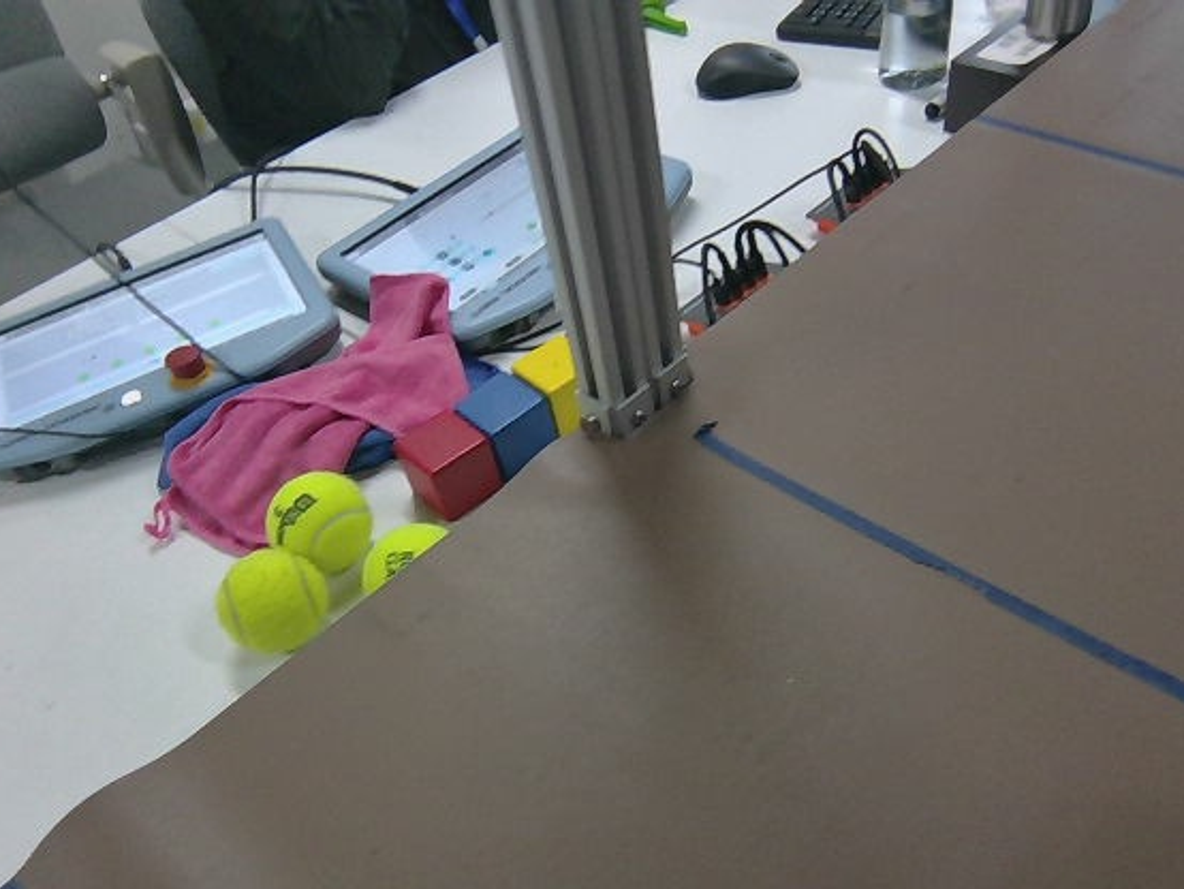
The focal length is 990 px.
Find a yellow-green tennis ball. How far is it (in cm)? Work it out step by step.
Location: (270, 599)
Edges: (272, 550), (272, 652)
Apparent span = 652 - 550 = 102 px
True span ≈ 6.2 cm
Distance = focal length * true span / apparent span = 990 * 6.2 / 102 = 60.2 cm
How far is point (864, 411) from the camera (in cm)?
55.9
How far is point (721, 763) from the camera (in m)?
0.423
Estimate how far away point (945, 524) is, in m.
0.497
